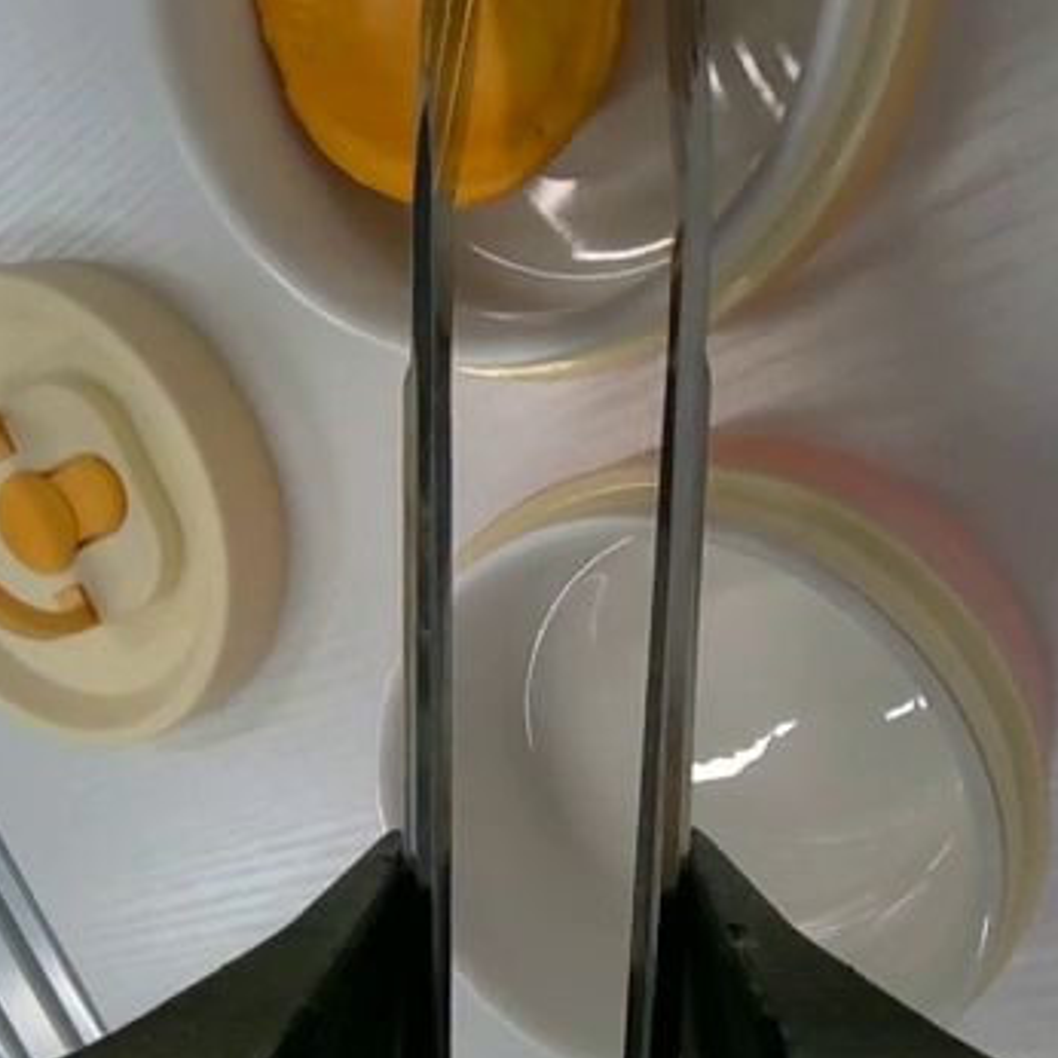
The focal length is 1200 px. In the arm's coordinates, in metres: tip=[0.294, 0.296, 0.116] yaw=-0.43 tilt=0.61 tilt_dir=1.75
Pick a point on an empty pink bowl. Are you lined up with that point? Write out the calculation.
Empty pink bowl: pixel (814, 741)
Where the gripper would land if it went straight down: (730, 628)
Offset right in the image ≈ 0.019 m
Offset up in the image ≈ -0.019 m
Image right, in the arm's axes = (cos(yaw), sin(yaw)) = (cos(-0.43), sin(-0.43)) = (0.909, -0.417)
Image up, in the arm's axes = (-sin(yaw), cos(yaw)) = (0.417, 0.909)
Move = offset right × image right + offset up × image up = 0.019 × (0.909, -0.417) + (-0.019) × (0.417, 0.909) = (0.009, -0.025) m
Target = tip + move = (0.294, 0.296) + (0.009, -0.025) = (0.303, 0.271) m
Length of the move = √(0.009² + (-0.025)²) = 0.027 m
Lined up (within 0.02 m)? 0.027 ≥ 0.02, so no
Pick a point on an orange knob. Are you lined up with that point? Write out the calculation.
Orange knob: pixel (71, 496)
Where the gripper would land if it went straight down: (730, 628)
Offset right in the image ≈ -0.154 m
Offset up in the image ≈ 0.013 m
Image right, in the arm's axes = (cos(yaw), sin(yaw)) = (cos(-0.43), sin(-0.43)) = (0.909, -0.417)
Image up, in the arm's axes = (-sin(yaw), cos(yaw)) = (0.417, 0.909)
Move = offset right × image right + offset up × image up = -0.154 × (0.909, -0.417) + 0.013 × (0.417, 0.909) = (-0.135, 0.076) m
Target = tip + move = (0.294, 0.296) + (-0.135, 0.076) = (0.159, 0.372) m
Length of the move = √((-0.135)² + 0.076²) = 0.155 m
Lined up (within 0.02 m)? 0.155 ≥ 0.02, so no
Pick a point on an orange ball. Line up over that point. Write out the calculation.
Orange ball: pixel (350, 62)
Where the gripper would land if it went straight down: (730, 628)
Offset right in the image ≈ -0.059 m
Offset up in the image ≈ 0.096 m
Image right, in the arm's axes = (cos(yaw), sin(yaw)) = (cos(-0.43), sin(-0.43)) = (0.909, -0.417)
Image up, in the arm's axes = (-sin(yaw), cos(yaw)) = (0.417, 0.909)
Move = offset right × image right + offset up × image up = -0.059 × (0.909, -0.417) + 0.096 × (0.417, 0.909) = (-0.014, 0.112) m
Target = tip + move = (0.294, 0.296) + (-0.014, 0.112) = (0.280, 0.408) m
Length of the move = √((-0.014)² + 0.112²) = 0.113 m
Lined up before the move (within 0.02 m)? 0.113 ≥ 0.02, so no
